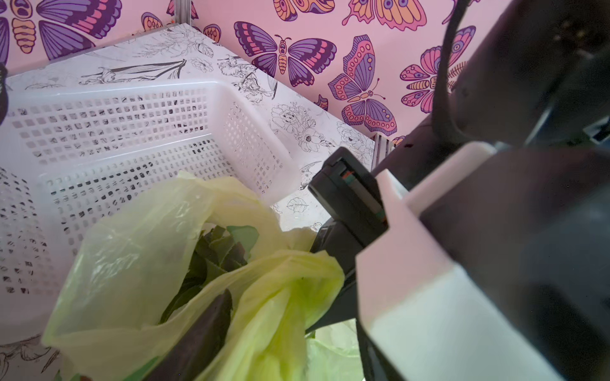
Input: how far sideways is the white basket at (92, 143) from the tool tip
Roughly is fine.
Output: 31 cm left
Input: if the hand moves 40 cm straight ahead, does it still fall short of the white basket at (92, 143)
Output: no
